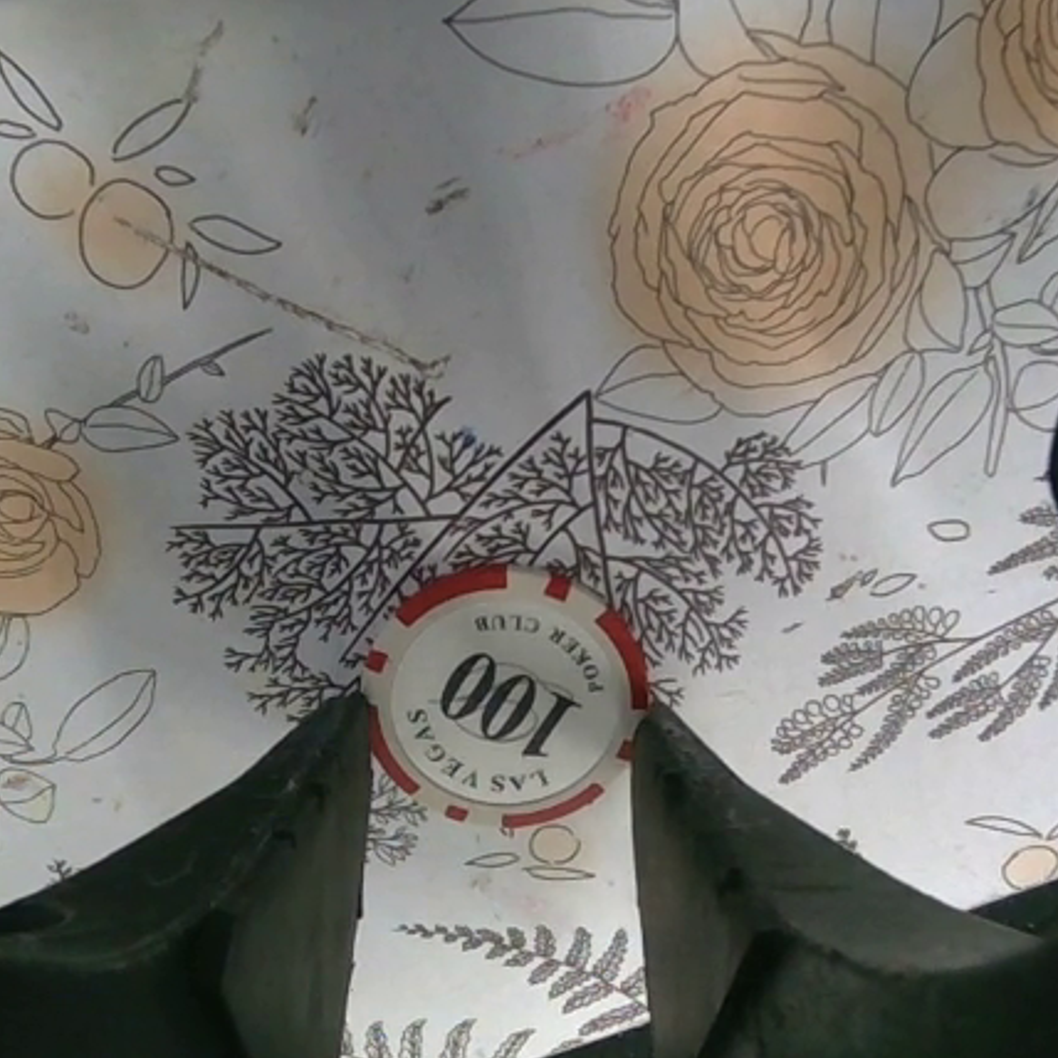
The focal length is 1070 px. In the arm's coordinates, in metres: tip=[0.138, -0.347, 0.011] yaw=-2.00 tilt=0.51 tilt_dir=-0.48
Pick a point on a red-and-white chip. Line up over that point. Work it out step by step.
Red-and-white chip: at (503, 676)
Going straight down, the gripper lands at: (495, 719)
Offset right in the image ~ 0.001 m
Offset up in the image ~ 0.007 m
Image right, in the arm's axes = (cos(yaw), sin(yaw)) = (cos(-2.00), sin(-2.00)) = (-0.416, -0.909)
Image up, in the arm's axes = (-sin(yaw), cos(yaw)) = (0.909, -0.416)
Move = offset right * image right + offset up * image up = 0.001 * (-0.416, -0.909) + 0.007 * (0.909, -0.416) = (0.006, -0.004) m
Goal = tip + move = (0.138, -0.347) + (0.006, -0.004) = (0.144, -0.351) m
Distance to move = sqrt(0.006**2 + (-0.004)**2) = 0.007 m
Lined up to begin with (within 0.02 m)? 0.007 < 0.02, so yes
